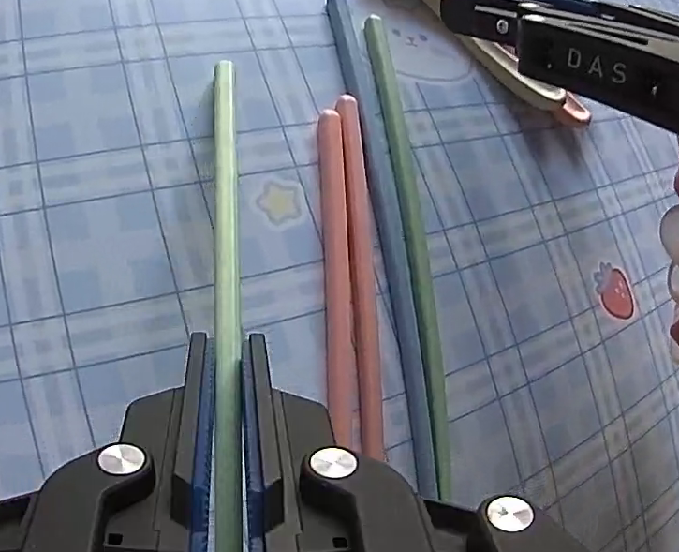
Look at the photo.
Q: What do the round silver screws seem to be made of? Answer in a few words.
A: Shiny metal
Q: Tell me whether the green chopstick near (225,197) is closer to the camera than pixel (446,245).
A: yes
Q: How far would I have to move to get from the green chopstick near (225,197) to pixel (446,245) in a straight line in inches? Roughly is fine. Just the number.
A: 4
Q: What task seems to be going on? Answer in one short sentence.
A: Grippers seem to be picking up and sorting colored chopsticks.
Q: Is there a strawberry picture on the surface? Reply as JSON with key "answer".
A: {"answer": "yes"}
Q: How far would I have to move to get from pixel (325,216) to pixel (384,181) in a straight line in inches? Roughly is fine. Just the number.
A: 1
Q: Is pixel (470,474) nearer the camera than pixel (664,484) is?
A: yes
